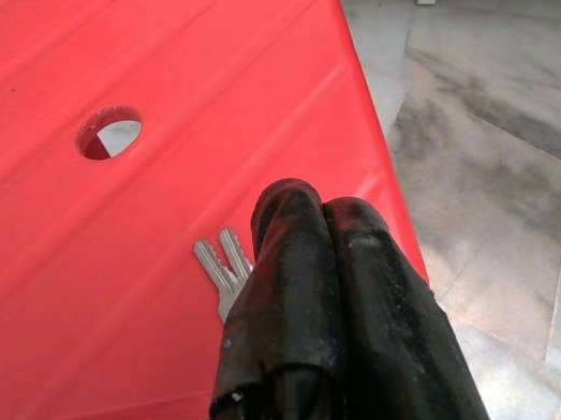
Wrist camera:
Measured point to point, the spot at (370, 257) and the keys at (221, 266) are 11.2 cm apart.
Relative to the camera, the keys at (221, 266) sits at a depth of 17.0 cm.
The spot at (96, 181) has a depth from the camera of 19.4 cm.
As the crow flies, the spot at (549, 399) to the spot at (96, 181) is 59.9 cm.
The range from the camera to the spot at (507, 11) is 85.8 cm.
Comparing the spot at (469, 211) with the spot at (150, 197), the nearer to the camera is the spot at (150, 197).
Of the spot at (541, 402) and the spot at (370, 257), the one sitting further away is the spot at (541, 402).
